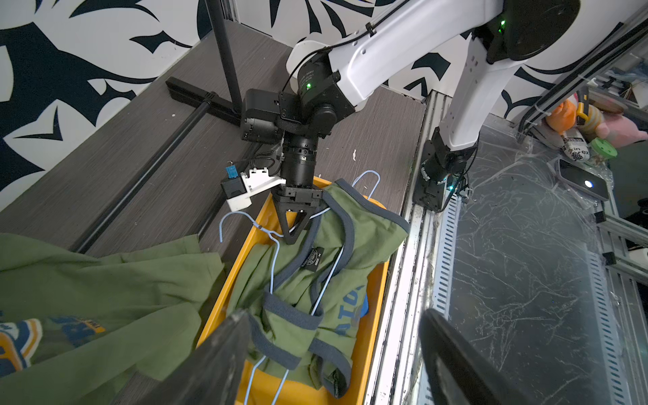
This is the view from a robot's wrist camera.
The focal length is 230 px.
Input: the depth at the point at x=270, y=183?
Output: Looks like 34.7 cm.
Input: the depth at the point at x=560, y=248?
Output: Looks like 56.0 cm.
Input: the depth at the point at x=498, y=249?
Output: Looks like 53.4 cm.
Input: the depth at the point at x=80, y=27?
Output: Looks like 44.0 cm.
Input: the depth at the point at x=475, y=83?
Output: Looks like 34.5 cm.
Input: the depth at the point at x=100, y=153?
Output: Looks like 48.9 cm.
